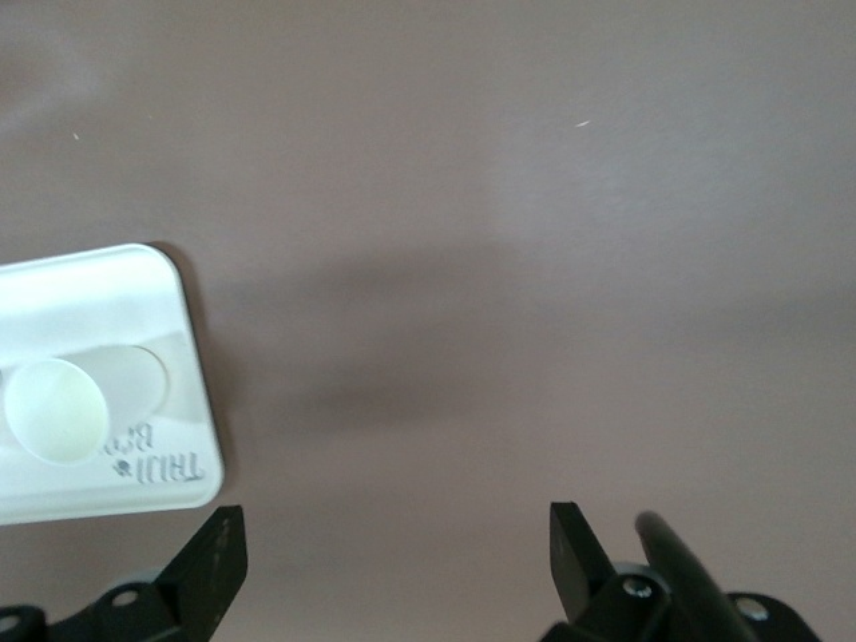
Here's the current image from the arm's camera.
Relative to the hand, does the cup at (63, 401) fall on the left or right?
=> left
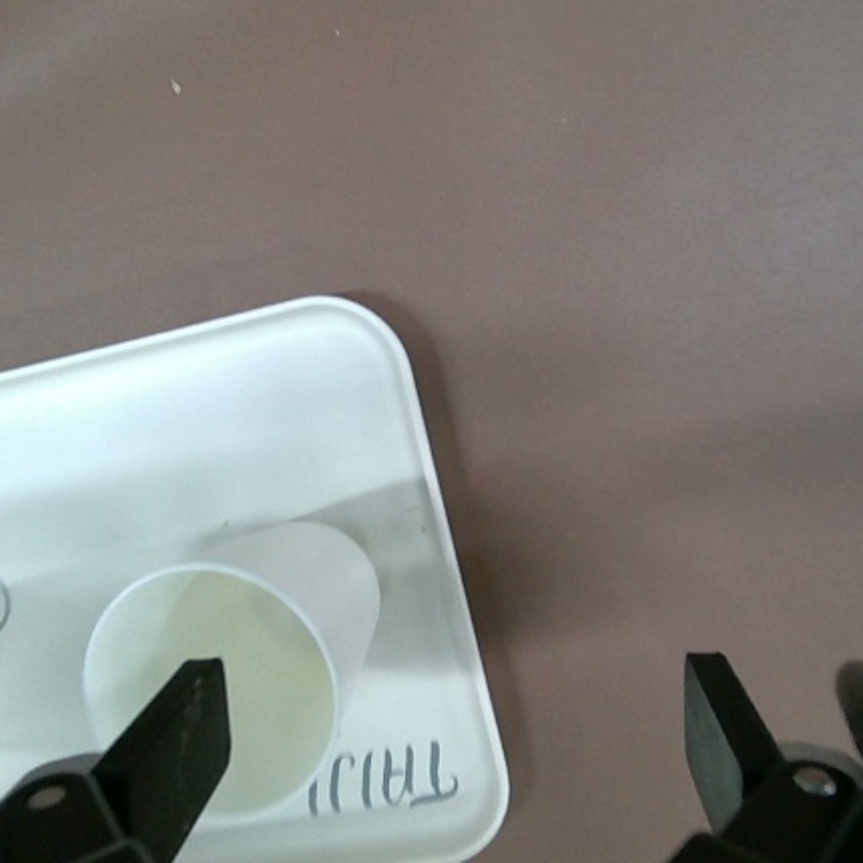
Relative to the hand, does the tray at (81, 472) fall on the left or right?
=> left
